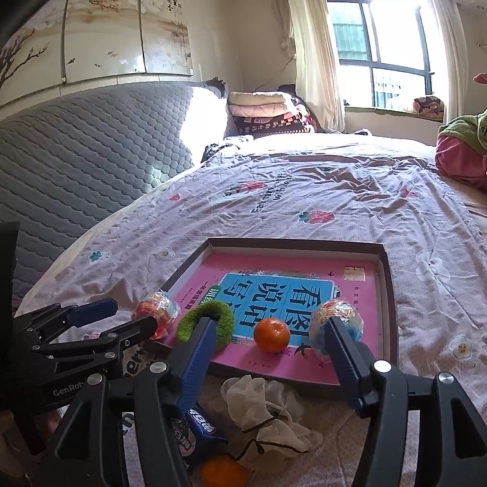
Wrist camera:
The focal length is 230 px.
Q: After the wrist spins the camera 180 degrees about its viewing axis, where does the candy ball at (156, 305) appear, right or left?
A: right
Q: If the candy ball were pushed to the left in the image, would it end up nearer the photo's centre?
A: no
